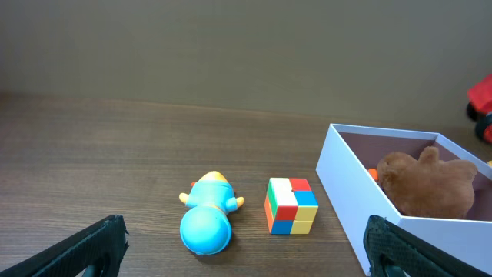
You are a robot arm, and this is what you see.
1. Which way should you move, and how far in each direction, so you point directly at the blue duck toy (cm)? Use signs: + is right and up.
-4, -12
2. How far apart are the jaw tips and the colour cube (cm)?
20
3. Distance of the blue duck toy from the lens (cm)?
25
